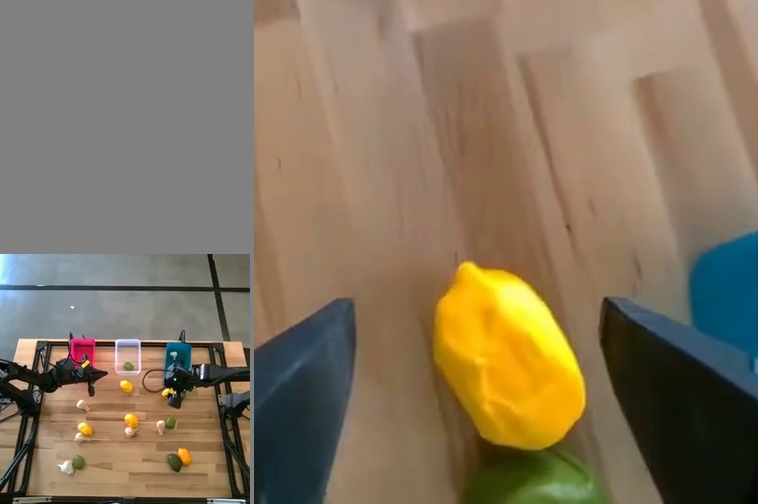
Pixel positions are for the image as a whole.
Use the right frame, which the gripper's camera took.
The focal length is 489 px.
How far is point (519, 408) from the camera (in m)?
0.16
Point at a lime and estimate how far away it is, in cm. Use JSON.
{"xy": [537, 480], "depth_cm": 16.9}
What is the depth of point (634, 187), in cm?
21.4
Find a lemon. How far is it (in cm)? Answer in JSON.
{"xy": [507, 357], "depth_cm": 16.1}
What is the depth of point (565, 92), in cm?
21.6
